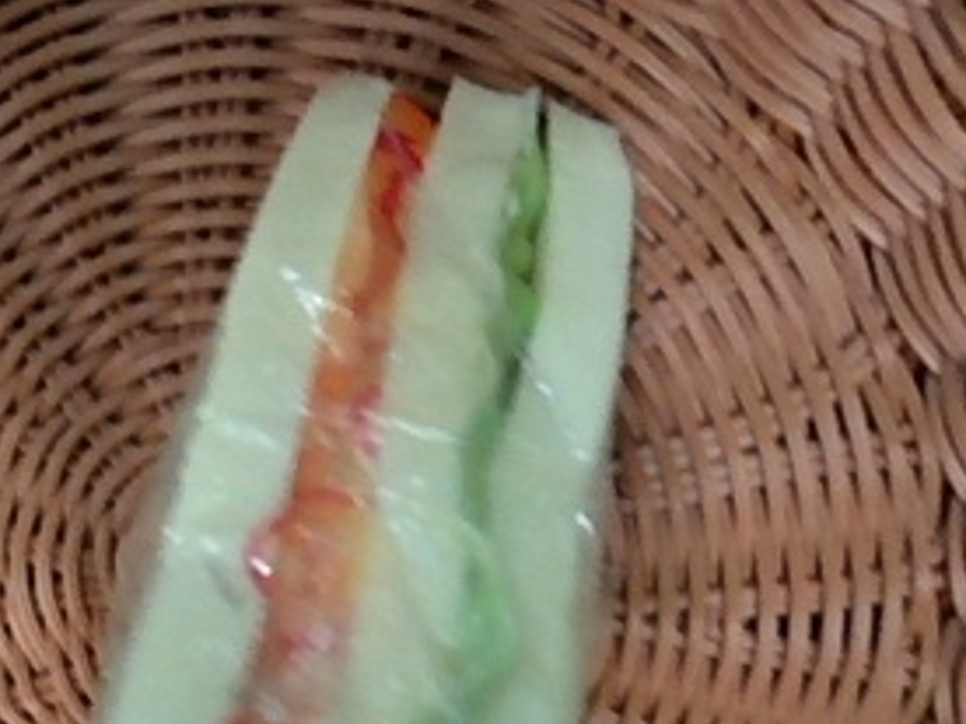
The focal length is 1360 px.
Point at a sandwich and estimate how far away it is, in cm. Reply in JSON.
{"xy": [358, 711], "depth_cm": 14.0}
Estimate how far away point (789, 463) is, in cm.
20.6
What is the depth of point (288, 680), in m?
0.141
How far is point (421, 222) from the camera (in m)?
0.174
